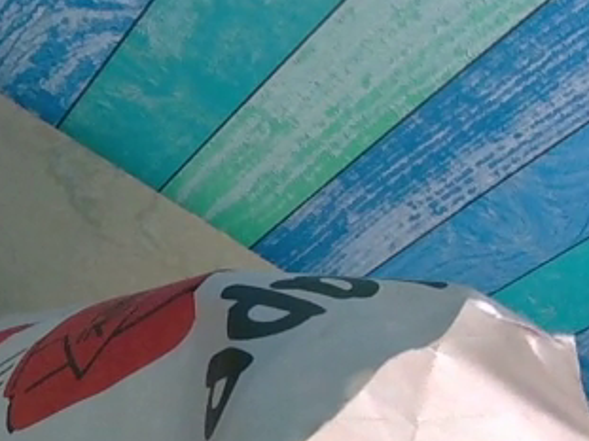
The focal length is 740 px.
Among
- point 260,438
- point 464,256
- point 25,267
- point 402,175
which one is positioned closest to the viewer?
point 260,438

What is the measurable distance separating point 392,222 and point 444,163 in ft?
0.219

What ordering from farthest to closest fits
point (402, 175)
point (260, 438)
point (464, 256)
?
point (464, 256) > point (402, 175) > point (260, 438)

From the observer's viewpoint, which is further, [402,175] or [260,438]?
[402,175]

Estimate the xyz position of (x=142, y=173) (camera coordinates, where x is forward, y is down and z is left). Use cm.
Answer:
(58.2, -3.7, 12.0)

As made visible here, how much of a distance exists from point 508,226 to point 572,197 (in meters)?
0.050

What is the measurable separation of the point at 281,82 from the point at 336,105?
4.3 centimetres

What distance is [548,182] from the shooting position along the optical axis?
0.587m

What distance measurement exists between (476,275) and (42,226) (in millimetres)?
369

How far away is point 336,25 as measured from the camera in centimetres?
50.3

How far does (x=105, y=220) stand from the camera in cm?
51.5

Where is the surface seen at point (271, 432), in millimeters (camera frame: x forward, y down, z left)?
(87, 25, 3)

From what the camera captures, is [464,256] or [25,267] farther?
[464,256]

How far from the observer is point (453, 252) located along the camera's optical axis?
63.6 cm

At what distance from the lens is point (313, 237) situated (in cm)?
62.8

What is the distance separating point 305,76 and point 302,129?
4.4 centimetres

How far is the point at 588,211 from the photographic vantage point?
60.4 centimetres

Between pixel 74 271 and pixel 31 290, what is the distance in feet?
0.127

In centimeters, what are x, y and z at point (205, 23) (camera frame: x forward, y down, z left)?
(50.1, -13.0, 6.0)

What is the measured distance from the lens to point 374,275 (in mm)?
665

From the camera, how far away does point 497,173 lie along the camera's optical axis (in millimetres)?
582

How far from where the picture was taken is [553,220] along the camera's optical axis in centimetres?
61.3
